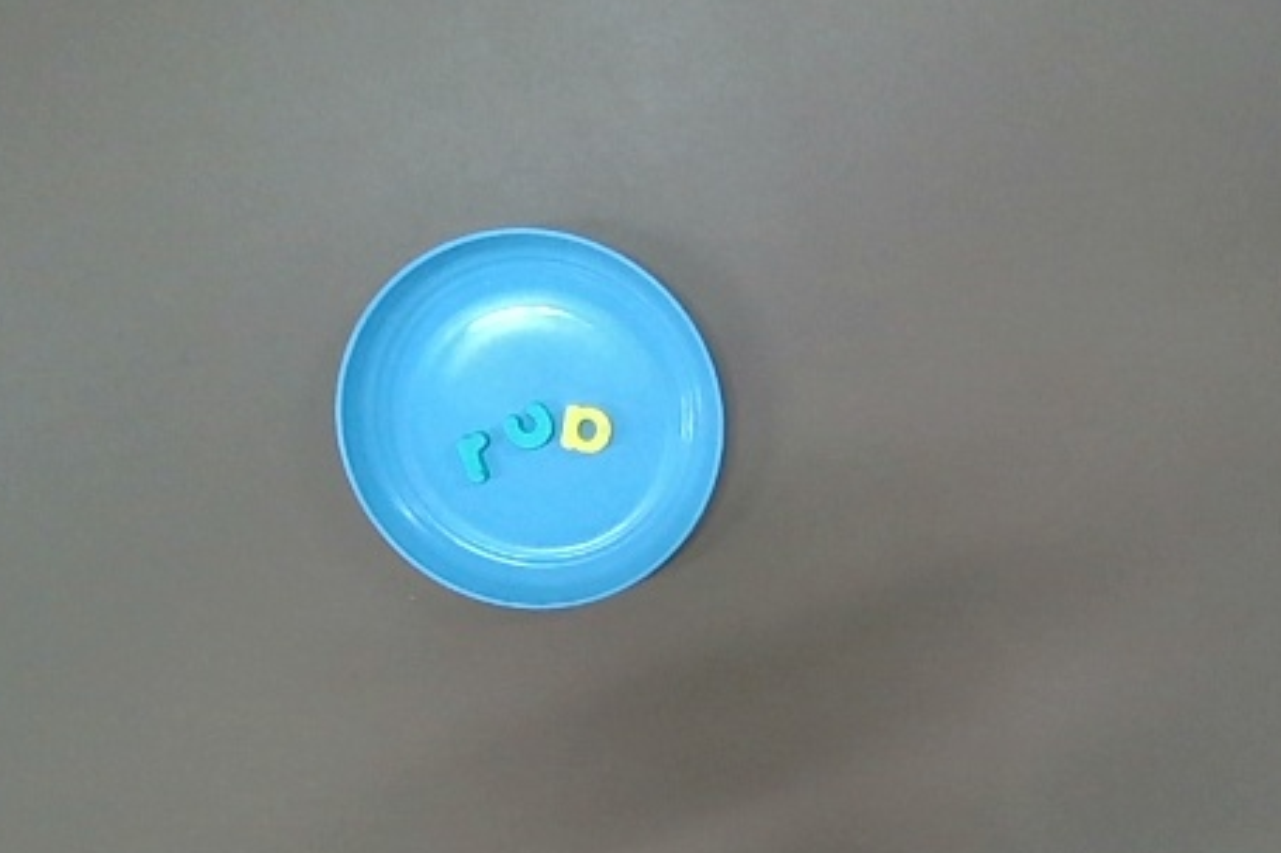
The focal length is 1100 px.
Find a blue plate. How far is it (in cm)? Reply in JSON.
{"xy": [530, 389], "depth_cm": 57.5}
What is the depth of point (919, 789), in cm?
66.7
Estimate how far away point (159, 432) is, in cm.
57.4
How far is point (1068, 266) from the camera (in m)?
0.588
